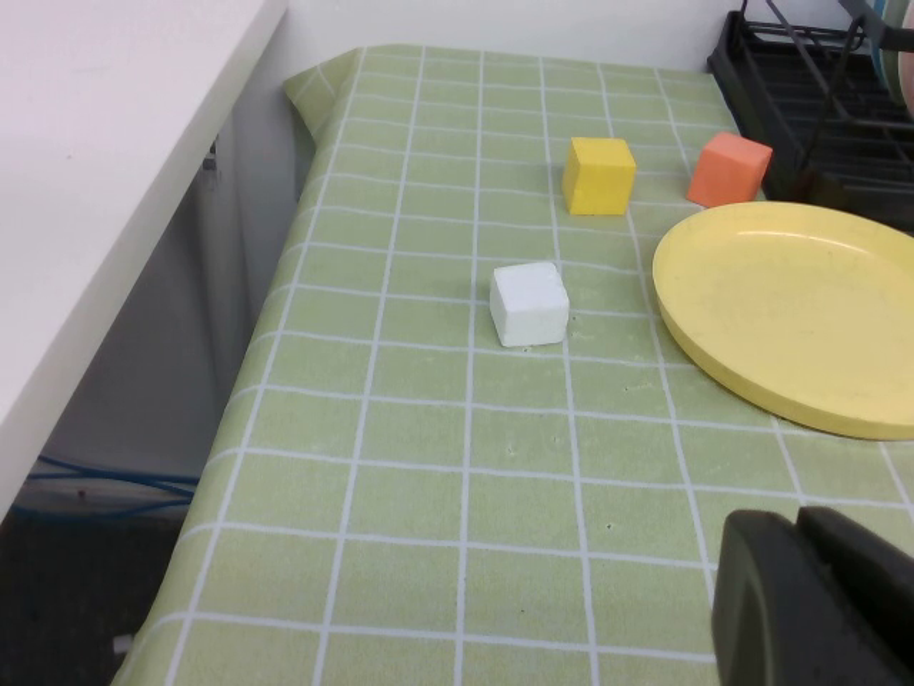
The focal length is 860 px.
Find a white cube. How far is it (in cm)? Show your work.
Pixel: (529, 299)
Edges: (525, 265), (533, 345)
Apparent span = √((533 − 525)² + (345 − 265)²) = 80 px
Actual span ≈ 4.3 cm
Distance from the camera = focal length × actual span ÷ apparent span = 860 × 4.3 ÷ 80 = 46.2 cm
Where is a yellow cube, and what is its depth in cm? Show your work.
Pixel: (597, 182)
Edges: (598, 214), (601, 139)
Apparent span = √((601 − 598)² + (214 − 139)²) = 75 px
Actual span ≈ 4.7 cm
Distance from the camera = focal length × actual span ÷ apparent span = 860 × 4.7 ÷ 75 = 53.9 cm
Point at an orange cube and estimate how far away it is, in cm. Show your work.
Pixel: (731, 167)
Edges: (699, 162), (760, 185)
Apparent span = √((760 − 699)² + (185 − 162)²) = 65 px
Actual span ≈ 4.2 cm
Distance from the camera = focal length × actual span ÷ apparent span = 860 × 4.2 ÷ 65 = 55.6 cm
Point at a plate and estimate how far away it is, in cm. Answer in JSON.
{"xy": [786, 299], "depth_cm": 49.6}
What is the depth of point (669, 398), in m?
0.43
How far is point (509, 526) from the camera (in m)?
0.36
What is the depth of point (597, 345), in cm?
46.1
